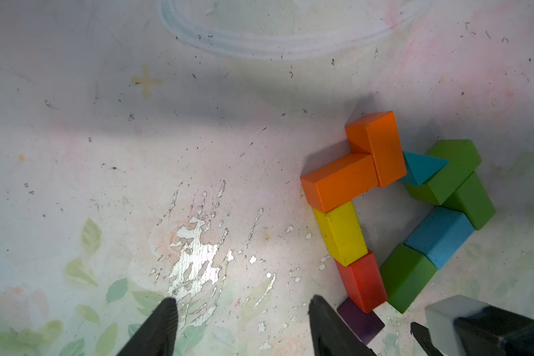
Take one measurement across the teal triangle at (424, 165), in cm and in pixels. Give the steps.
True size: about 2.7 cm
Edges: (421, 184), (426, 155)
Apparent size = sqrt((426 - 421)^2 + (184 - 155)^2) = 29 px
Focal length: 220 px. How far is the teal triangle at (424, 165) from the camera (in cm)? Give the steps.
Depth = focal length * true size / apparent size = 220 * 2.7 / 29 = 20.5 cm
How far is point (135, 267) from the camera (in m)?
0.200
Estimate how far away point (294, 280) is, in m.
0.235
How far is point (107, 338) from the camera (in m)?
0.207
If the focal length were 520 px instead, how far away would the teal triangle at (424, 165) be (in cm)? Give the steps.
Depth = focal length * true size / apparent size = 520 * 2.7 / 29 = 48.4 cm
